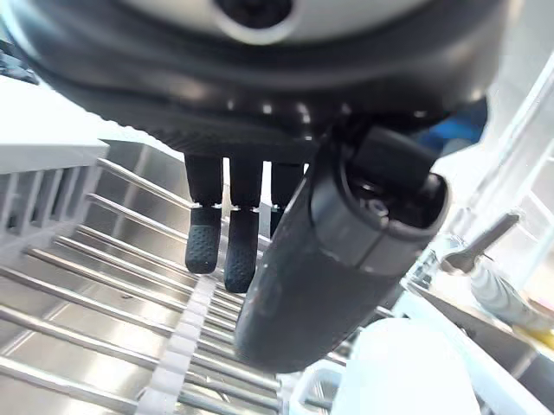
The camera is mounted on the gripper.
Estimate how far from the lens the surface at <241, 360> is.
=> Roughly 9.2 centimetres
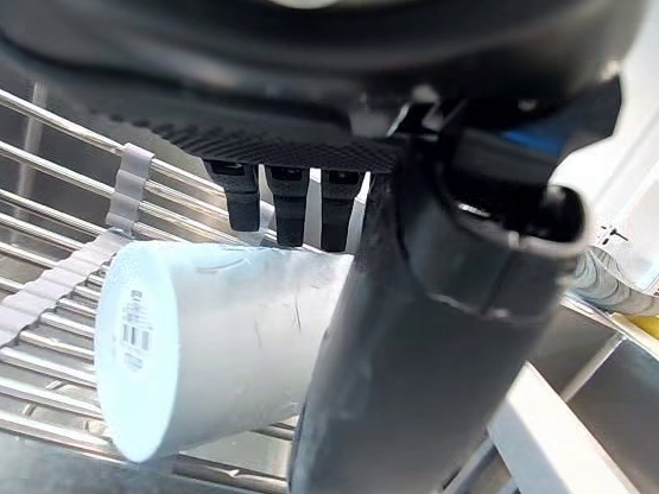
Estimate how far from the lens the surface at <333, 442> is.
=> Roughly 7.2 centimetres
